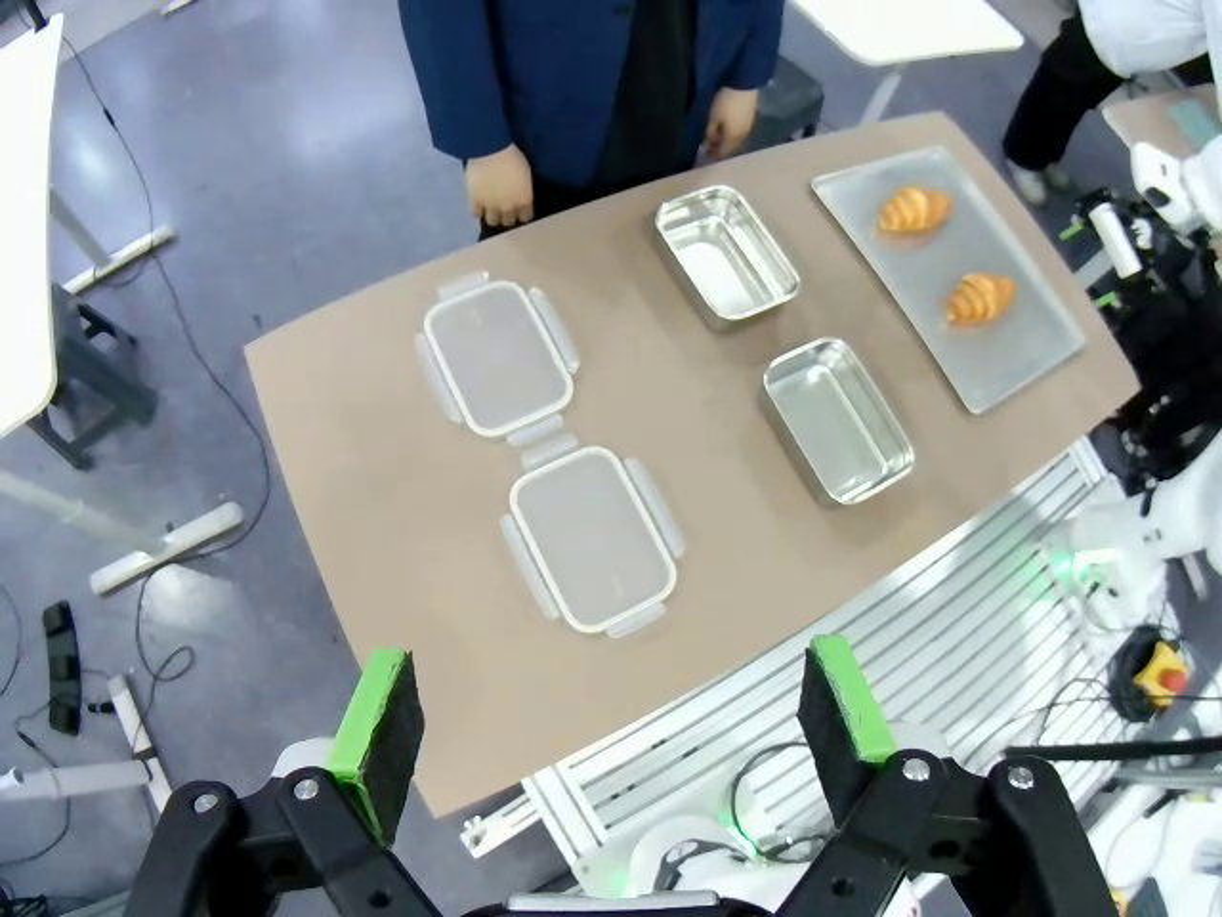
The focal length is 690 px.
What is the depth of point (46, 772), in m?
0.914
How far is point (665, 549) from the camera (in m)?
0.742
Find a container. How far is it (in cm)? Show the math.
Pixel: (736, 268)
Edge pixels: (696, 191), (759, 314)
Apparent size = sqrt((759 - 696)^2 + (314 - 191)^2) = 138 px
Physical size ≈ 18.0 cm
Distance = focal length * physical size / apparent size = 690 * 18.0 / 138 = 90.0 cm
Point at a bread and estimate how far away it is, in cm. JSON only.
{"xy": [913, 211], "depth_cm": 88.6}
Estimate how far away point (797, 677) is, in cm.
84.8
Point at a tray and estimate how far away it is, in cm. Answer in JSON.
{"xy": [990, 362], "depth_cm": 86.8}
